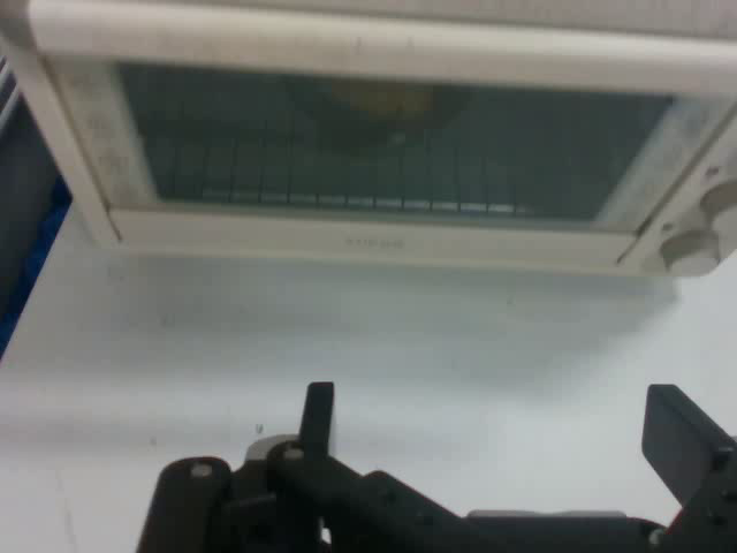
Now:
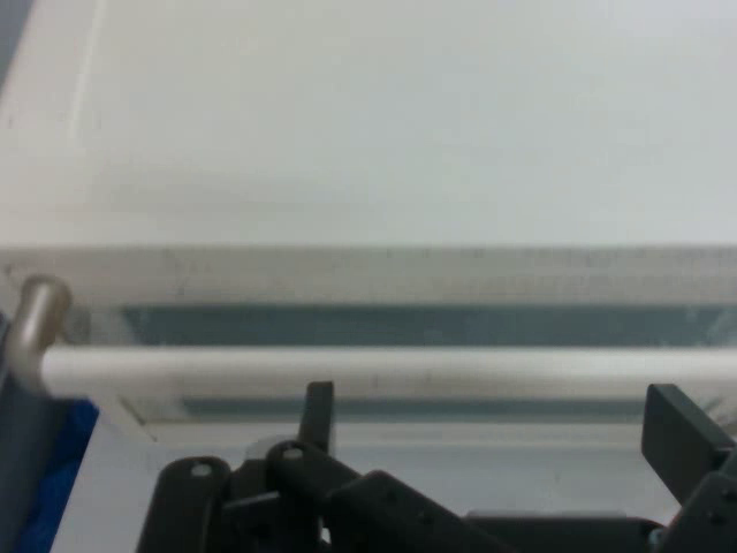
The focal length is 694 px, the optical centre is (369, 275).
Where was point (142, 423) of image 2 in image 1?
[107, 208]
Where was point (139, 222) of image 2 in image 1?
out of view
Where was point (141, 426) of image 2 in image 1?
[106, 214]
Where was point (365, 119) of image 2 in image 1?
out of view
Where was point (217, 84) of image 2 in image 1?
out of view
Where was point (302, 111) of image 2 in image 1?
out of view
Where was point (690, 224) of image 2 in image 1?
out of view
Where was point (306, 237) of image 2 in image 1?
out of view
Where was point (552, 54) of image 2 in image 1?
out of view
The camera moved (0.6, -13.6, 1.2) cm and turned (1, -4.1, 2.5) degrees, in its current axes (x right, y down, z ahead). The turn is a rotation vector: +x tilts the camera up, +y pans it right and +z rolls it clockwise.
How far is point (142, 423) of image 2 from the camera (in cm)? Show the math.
Match in image 1: (107, 208)
Lens distortion: small
Without the rotation = (107, 208) rotated by (-1, 4.1, -2.5) degrees = (160, 232)
Parallax in y = 232 - 423 = -191 px
Pixels from centre = 232 - 275 = -43 px
Depth = (focal length · move down - pixels from centre · move ahead) / parallax = (694 · (-13.6) - (-43) · 1.2) / (-191) = (-9438.4 - (-51.6)) / (-191) = -9386.8 / (-191) = 49.1 cm
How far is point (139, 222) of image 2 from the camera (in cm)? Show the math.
Match in image 1: out of view, so can't triangulate
Depth by eye ≈ 32.2 cm
